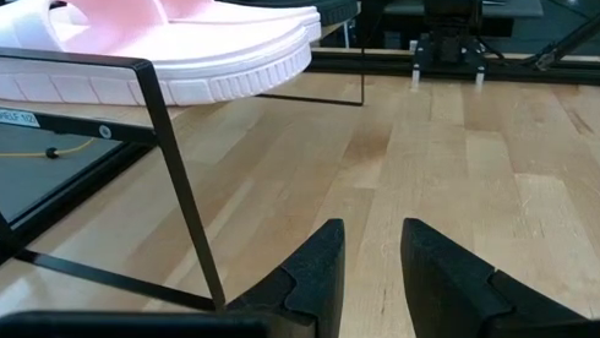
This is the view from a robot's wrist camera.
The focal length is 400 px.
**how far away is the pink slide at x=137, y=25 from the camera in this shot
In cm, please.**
about 29.5 cm

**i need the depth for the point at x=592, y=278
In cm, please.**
about 27.7 cm

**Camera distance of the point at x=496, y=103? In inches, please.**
about 22.2 in

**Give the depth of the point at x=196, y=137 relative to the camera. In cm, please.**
about 54.9 cm

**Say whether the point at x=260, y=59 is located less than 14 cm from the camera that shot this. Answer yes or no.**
no

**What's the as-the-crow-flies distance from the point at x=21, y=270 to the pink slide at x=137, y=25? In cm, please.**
about 22.9 cm

